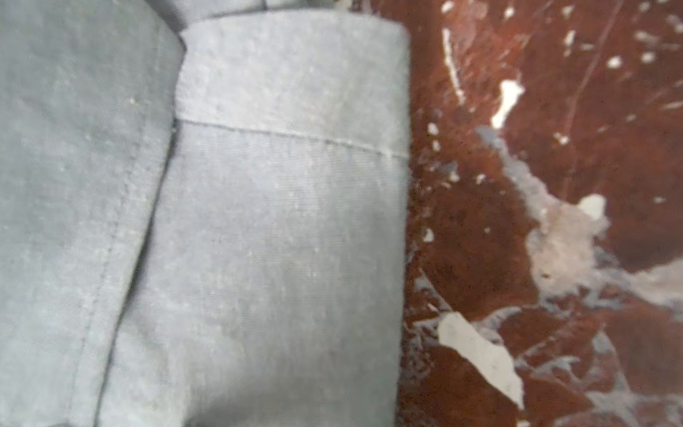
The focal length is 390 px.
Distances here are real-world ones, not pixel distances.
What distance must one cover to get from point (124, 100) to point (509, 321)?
0.344 ft

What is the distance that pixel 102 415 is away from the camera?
4.06 inches

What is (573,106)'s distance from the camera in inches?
3.53

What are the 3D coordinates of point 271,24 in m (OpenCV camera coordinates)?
(-0.017, -0.041, 0.090)

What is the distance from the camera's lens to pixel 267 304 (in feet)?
0.311

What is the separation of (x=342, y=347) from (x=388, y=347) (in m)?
0.012

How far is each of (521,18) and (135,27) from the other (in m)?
0.087

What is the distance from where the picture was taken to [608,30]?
87 millimetres

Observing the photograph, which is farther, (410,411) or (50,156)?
(410,411)

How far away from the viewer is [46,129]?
0.082 m

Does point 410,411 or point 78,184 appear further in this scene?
point 410,411

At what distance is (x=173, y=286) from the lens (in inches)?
3.79

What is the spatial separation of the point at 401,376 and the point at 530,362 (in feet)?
0.107

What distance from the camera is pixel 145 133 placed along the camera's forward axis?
91mm

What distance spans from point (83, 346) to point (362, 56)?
0.098m

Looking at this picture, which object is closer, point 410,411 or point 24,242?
point 24,242

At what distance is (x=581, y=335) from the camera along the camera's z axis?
0.094 m

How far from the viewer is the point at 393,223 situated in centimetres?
9.4

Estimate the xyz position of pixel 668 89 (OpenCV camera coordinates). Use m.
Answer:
(0.067, -0.024, 0.085)

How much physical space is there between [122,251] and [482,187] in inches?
3.55

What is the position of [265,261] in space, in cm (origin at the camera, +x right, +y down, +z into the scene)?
(-1.9, 1.1, 9.4)
